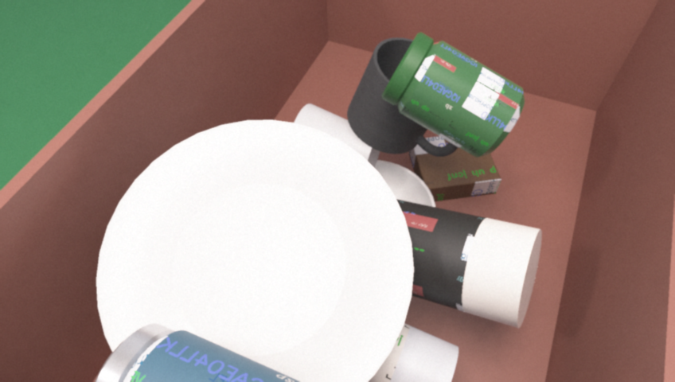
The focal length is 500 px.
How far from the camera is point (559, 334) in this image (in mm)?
455

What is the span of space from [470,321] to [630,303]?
0.186 m

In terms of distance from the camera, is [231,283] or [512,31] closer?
[231,283]

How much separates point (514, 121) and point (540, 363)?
23.3cm

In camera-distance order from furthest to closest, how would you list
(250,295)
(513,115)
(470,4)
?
(470,4)
(513,115)
(250,295)

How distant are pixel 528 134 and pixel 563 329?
263 mm

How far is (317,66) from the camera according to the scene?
706mm

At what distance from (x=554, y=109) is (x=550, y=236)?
0.647 ft

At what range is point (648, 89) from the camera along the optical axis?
441mm

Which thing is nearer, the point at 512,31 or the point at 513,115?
the point at 513,115

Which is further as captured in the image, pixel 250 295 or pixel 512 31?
pixel 512 31

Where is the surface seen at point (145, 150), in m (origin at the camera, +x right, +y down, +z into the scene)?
(-0.163, -0.034, 0.423)

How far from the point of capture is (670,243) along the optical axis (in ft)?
0.946

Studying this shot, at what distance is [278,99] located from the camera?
0.640 metres

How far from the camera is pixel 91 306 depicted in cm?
42.3

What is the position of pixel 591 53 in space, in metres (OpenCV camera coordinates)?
(0.299, -0.162, 0.588)

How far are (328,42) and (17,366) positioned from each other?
55.4 centimetres

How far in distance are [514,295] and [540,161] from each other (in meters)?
0.299

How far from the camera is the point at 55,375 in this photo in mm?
408

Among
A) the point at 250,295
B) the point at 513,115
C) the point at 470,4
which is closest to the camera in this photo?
the point at 250,295

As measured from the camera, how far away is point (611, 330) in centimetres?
33.3

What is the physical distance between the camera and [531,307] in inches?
19.39

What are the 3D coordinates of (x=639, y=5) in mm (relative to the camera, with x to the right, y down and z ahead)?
(318, -195, 526)
